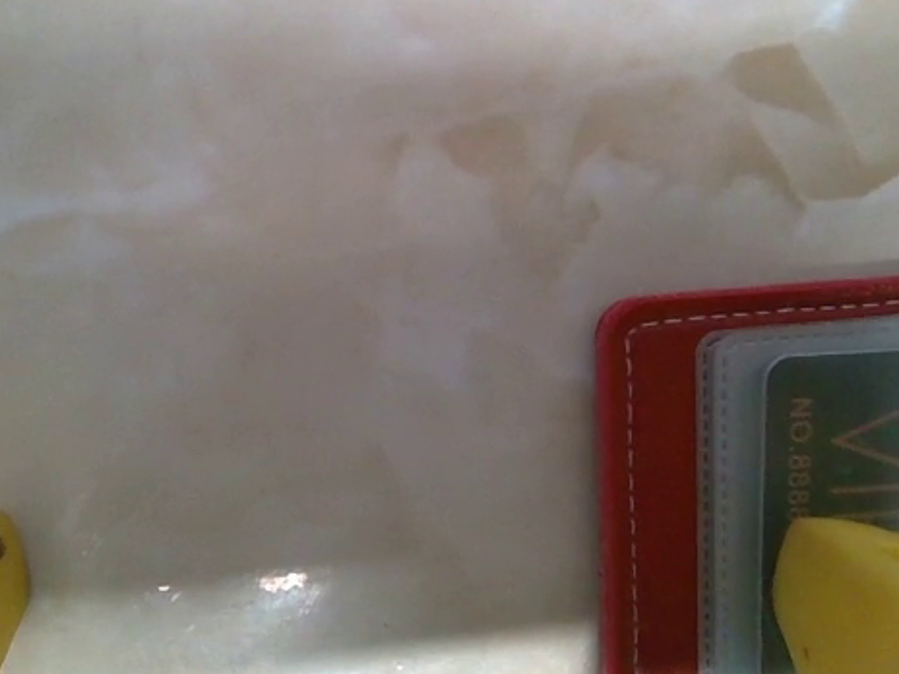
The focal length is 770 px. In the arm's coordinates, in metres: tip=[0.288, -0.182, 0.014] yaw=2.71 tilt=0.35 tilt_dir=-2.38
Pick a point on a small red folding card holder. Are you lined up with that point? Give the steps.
Small red folding card holder: at (650, 537)
Spot straight below the gripper: (394, 537)
Error right in the picture ≈ 0.031 m
Error up in the picture ≈ 0.001 m
Picture right, in the arm's axes = (cos(yaw), sin(yaw)) = (cos(2.71), sin(2.71)) = (-0.908, 0.418)
Picture up, in the arm's axes = (-sin(yaw), cos(yaw)) = (-0.418, -0.908)
Move = error right × picture right + error up × picture up = 0.031 × (-0.908, 0.418) + 0.001 × (-0.418, -0.908) = (-0.029, 0.012) m
New position = tip + move = (0.288, -0.182) + (-0.029, 0.012) = (0.259, -0.170) m
Distance to move = √((-0.029)² + 0.012²) = 0.031 m
Lined up (within 0.02 m)? 0.031 ≥ 0.02, so no
